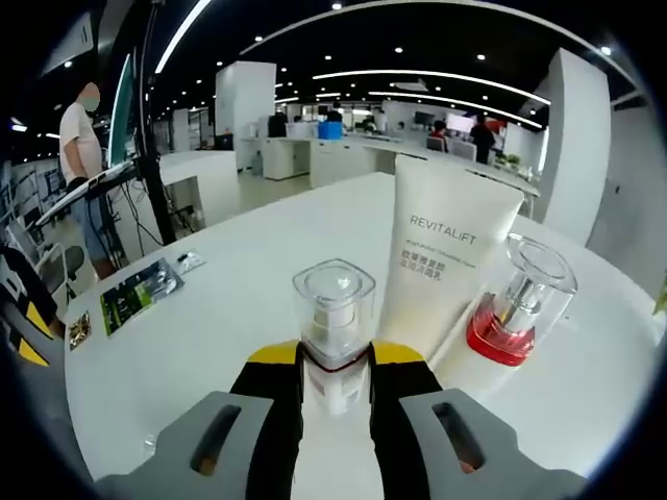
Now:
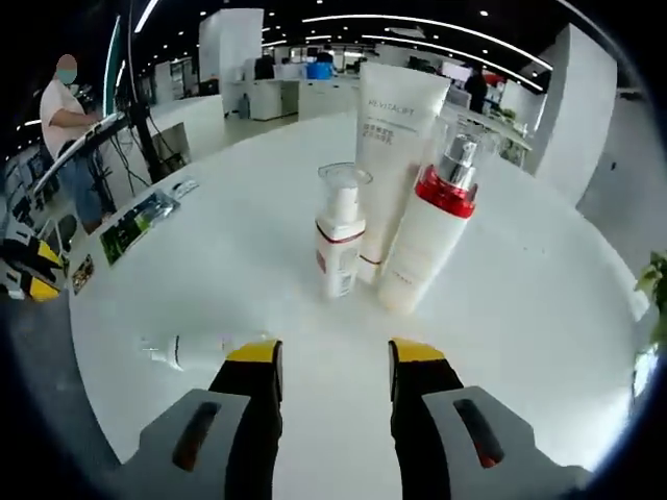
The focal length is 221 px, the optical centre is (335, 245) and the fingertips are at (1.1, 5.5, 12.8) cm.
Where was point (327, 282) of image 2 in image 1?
[329, 404]
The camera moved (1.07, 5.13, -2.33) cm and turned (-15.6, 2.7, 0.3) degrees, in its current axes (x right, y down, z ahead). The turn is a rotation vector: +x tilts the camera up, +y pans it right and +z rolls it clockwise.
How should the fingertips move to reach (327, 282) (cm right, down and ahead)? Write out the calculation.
In image 1: (329, 404)
Lens distortion: too large to triangulate
Depth by eye ≈ 17.6 cm
Right of the camera = (x - centre x) · depth / focal length = (327 - 335) · 17.6 / 221 = -0.6 cm
Down from the camera = (y - centre y) · depth / focal length = (282 - 245) · 17.6 / 221 = 2.9 cm
Offset = (right, down, depth) - fingertips = (-0.6, 2.9, 17.6) - (1.1, 5.5, 12.8) = (-1.7, -2.6, 4.8) cm
Is that point where the fingertips would close? no
